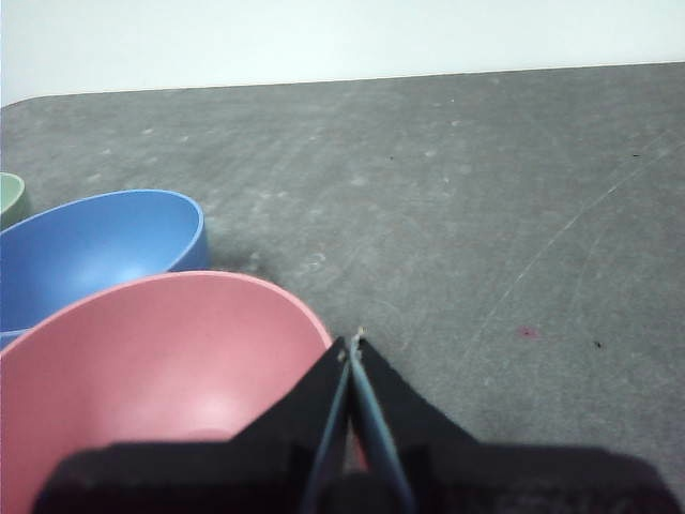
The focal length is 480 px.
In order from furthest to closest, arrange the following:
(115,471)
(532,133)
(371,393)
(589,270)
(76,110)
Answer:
(76,110) > (532,133) > (589,270) > (371,393) > (115,471)

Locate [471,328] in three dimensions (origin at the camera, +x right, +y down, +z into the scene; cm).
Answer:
(7.3, 4.4, 29.4)

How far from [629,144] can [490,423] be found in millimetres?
353

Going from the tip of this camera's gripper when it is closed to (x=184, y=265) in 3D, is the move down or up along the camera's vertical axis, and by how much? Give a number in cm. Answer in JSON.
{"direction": "up", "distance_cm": 2.1}

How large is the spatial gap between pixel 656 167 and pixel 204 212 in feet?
1.346

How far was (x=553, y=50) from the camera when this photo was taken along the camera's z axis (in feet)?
2.255

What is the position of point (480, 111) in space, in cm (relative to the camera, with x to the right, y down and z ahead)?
(15.6, -17.4, 58.7)

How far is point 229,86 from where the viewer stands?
2.765 ft

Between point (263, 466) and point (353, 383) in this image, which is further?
point (353, 383)

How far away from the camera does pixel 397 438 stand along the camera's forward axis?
8.0 cm

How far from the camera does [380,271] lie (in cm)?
35.3

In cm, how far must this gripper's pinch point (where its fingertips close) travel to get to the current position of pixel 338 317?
18.5

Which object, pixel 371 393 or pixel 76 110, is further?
pixel 76 110

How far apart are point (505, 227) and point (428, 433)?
319 millimetres

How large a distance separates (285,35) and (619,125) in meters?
0.517

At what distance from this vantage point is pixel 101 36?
0.856 m

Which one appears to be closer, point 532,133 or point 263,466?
point 263,466

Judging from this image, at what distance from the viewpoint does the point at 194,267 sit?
10.91 inches

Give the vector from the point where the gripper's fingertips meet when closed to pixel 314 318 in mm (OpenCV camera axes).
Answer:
(-15, -1, 59)

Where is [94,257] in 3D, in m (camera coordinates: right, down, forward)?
(-0.185, 0.001, 0.350)

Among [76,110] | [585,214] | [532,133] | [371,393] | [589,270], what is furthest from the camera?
[76,110]

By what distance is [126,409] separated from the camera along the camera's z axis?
23.4 cm

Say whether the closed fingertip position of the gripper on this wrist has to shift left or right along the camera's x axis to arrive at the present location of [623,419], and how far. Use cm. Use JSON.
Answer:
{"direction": "right", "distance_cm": 13.1}

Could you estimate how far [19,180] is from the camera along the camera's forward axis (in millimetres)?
384

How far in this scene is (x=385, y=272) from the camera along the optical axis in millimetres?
351

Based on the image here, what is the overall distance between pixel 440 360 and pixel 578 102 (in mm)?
438

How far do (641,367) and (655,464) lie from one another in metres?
0.057
